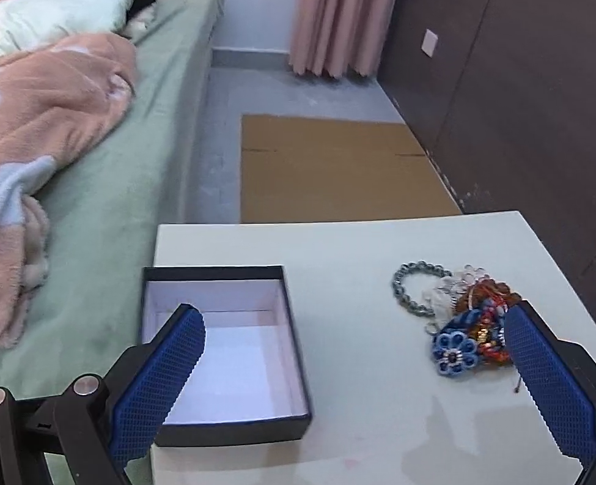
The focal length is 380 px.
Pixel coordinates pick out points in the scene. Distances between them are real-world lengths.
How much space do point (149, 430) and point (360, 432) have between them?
213 mm

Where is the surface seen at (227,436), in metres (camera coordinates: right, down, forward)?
(-0.048, 0.122, 0.212)

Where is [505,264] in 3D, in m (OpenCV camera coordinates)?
(0.232, 0.030, 0.379)

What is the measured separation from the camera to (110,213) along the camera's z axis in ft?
1.220

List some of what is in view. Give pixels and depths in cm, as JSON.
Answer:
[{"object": "white table", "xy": [353, 451], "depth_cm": 24.2}, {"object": "open black box", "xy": [230, 433], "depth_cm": 20.7}]

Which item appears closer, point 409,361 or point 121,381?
point 121,381

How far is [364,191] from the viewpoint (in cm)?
115.9

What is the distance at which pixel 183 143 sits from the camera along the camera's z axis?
60.6cm

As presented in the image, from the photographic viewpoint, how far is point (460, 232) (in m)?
0.408

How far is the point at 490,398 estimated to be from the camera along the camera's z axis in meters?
0.273

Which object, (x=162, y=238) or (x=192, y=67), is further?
(x=192, y=67)

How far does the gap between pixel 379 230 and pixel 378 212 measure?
717 mm

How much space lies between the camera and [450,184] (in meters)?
1.198

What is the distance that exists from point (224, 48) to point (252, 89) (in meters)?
0.304

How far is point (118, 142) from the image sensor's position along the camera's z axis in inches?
18.17

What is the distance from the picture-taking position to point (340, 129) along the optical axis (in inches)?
54.69

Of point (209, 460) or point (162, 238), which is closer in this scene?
point (209, 460)

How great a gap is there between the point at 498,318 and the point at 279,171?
958 millimetres
